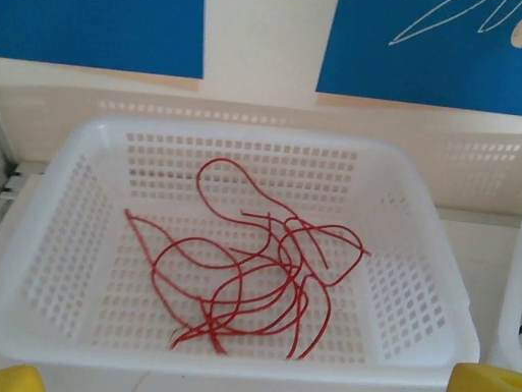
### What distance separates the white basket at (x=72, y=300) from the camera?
36.0 cm

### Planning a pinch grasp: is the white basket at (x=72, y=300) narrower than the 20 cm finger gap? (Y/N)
N

